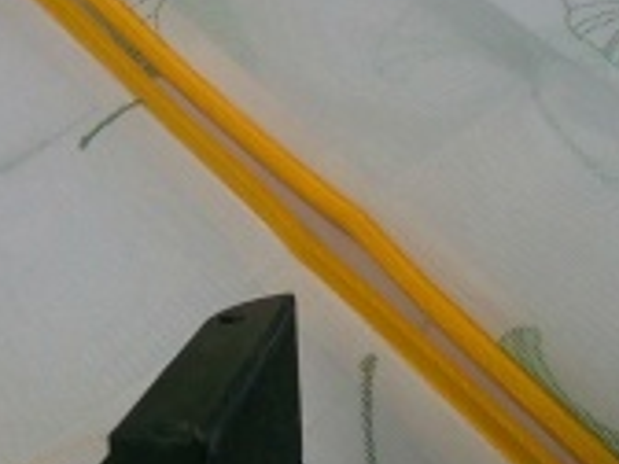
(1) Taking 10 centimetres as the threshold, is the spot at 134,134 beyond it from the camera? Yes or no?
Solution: yes
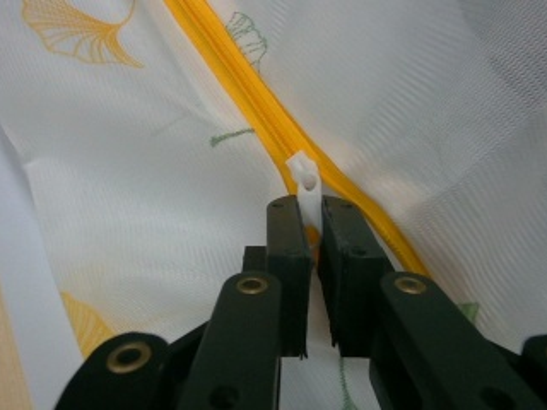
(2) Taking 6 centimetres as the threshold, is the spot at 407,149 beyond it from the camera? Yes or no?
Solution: yes
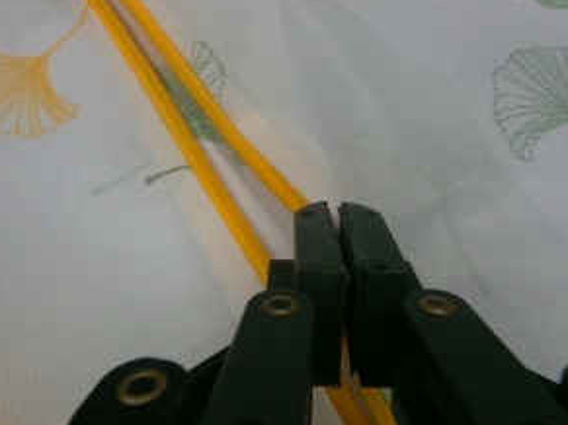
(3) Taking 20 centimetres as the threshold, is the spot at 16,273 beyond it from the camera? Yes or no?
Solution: no
